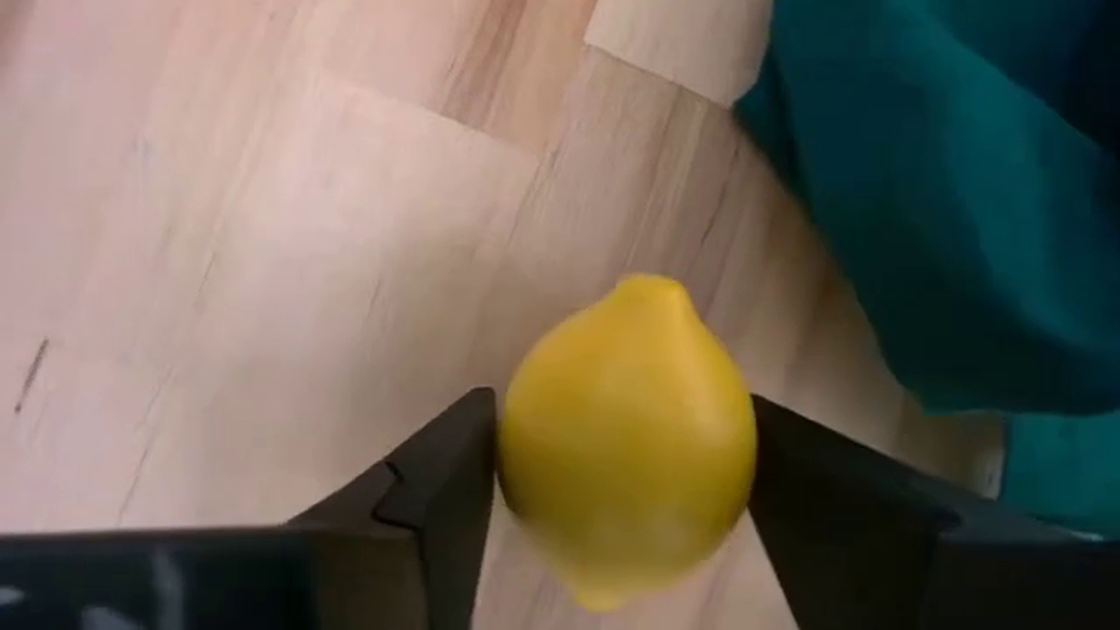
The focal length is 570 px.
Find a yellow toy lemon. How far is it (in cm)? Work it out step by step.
Pixel: (627, 440)
Endpoints: (551, 331), (706, 557)
Size in pixels = √((706 - 551)² + (557 - 331)²) = 274 px
Physical size ≈ 4.5 cm
Depth = focal length × physical size / size in pixels = 570 × 4.5 / 274 = 9.4 cm
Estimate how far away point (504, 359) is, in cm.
11.7
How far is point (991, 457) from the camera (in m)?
0.140
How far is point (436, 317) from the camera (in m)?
0.114
